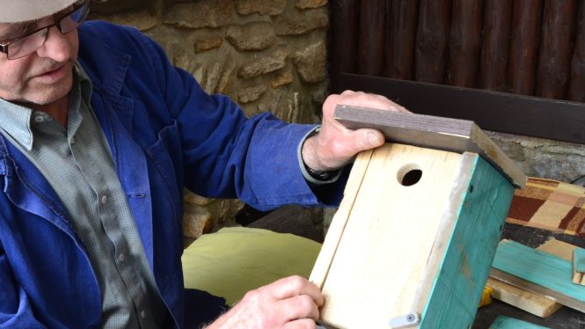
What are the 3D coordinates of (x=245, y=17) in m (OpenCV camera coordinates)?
(-0.19, -0.61, 3.33)

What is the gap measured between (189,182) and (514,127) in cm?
196

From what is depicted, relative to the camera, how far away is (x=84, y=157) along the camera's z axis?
65.3 inches

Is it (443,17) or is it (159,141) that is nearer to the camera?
(159,141)

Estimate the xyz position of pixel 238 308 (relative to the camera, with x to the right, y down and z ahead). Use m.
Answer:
(-0.09, 0.23, 1.32)

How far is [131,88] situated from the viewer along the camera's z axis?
185 centimetres

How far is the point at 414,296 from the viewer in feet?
4.14

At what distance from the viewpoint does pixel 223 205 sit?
3313mm

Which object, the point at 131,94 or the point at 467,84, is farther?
the point at 467,84

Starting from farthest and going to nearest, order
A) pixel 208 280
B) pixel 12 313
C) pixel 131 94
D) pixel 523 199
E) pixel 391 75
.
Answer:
pixel 391 75, pixel 523 199, pixel 208 280, pixel 131 94, pixel 12 313

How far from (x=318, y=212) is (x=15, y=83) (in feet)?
6.98

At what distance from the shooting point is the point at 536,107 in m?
3.50

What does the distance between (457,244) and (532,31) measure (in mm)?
2346

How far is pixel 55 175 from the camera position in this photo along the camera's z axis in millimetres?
1597

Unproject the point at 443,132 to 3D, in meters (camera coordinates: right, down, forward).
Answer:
(0.24, -0.05, 1.29)

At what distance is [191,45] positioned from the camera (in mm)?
3101

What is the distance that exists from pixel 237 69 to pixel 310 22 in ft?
1.90

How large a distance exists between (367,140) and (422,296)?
0.32 metres

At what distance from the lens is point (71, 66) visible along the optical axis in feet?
5.20

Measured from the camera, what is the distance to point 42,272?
5.11 feet

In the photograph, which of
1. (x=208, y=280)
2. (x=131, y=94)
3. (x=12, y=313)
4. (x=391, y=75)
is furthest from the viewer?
(x=391, y=75)

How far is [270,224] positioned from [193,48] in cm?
74

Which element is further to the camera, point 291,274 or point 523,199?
point 523,199
